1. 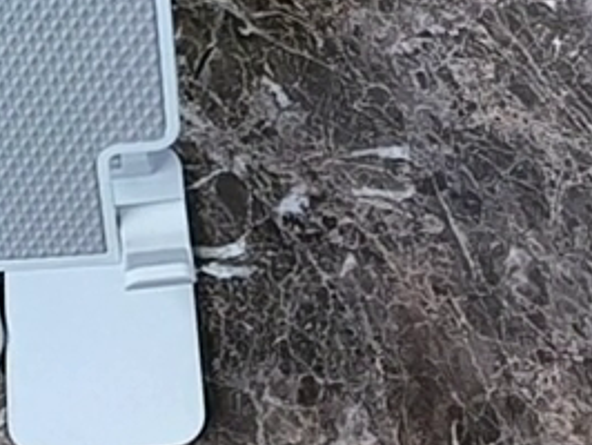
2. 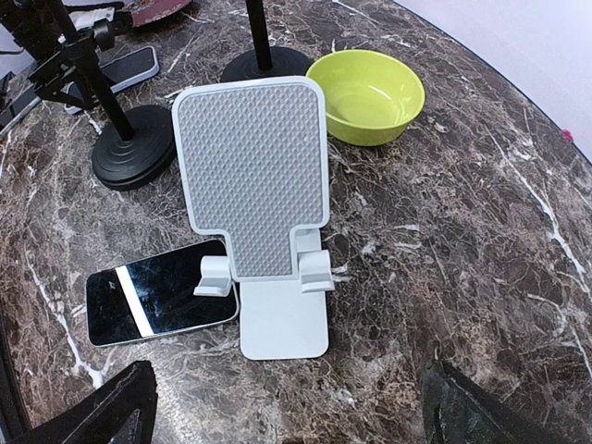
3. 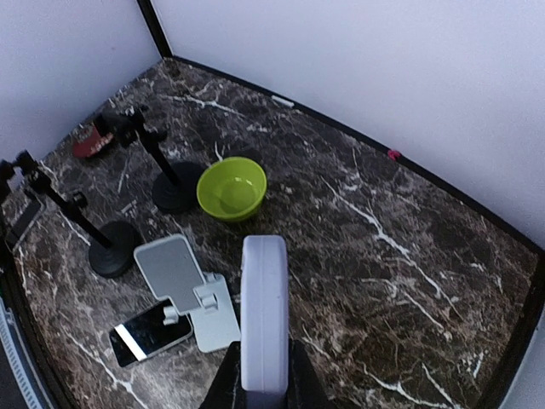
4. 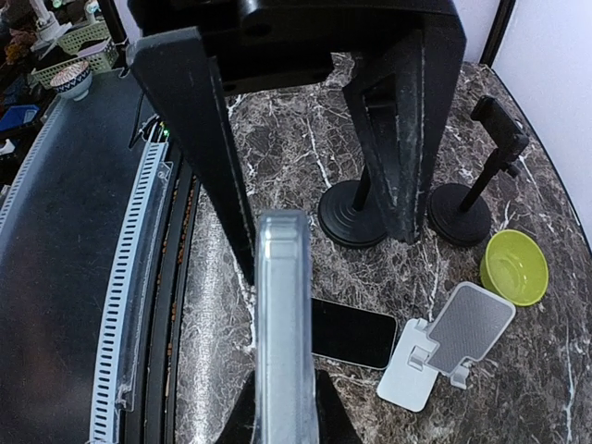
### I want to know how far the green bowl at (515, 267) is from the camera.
38.9 cm.

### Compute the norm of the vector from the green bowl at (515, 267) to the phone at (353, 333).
27.0 cm.

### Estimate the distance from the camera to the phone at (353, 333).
37.1 cm.

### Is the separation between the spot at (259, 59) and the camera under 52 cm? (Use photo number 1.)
Yes.

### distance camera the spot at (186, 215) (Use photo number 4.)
48.1 cm.

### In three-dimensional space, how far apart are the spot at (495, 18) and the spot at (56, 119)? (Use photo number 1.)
22.9 cm.

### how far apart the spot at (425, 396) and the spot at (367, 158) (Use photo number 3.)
40.5 cm.

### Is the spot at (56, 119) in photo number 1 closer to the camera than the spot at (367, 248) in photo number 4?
Yes.

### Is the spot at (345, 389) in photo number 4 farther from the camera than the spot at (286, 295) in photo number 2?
Yes.

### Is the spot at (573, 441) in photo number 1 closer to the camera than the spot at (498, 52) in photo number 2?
Yes.

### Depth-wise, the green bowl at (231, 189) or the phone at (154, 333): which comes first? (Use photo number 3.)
The phone.

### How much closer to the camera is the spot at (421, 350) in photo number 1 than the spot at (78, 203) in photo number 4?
23.0 cm.

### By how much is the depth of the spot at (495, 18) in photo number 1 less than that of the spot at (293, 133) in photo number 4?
23.2 cm.

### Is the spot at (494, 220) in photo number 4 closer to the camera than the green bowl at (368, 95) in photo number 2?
No.

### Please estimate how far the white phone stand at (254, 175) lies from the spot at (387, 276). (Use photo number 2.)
15.9 cm.

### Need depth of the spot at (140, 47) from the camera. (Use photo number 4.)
6.1 cm.

